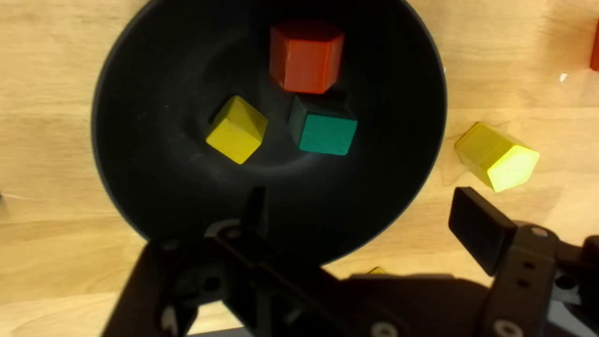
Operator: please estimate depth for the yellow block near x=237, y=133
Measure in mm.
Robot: ~197 mm
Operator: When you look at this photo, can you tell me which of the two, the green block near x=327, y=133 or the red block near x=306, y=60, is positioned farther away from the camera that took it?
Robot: The green block
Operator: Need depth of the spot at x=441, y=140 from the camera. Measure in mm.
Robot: ~182 mm
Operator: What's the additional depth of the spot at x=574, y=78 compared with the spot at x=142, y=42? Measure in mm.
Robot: ~126 mm
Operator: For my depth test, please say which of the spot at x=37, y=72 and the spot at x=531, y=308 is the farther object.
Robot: The spot at x=37, y=72
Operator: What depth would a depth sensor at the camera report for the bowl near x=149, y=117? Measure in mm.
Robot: ~180 mm
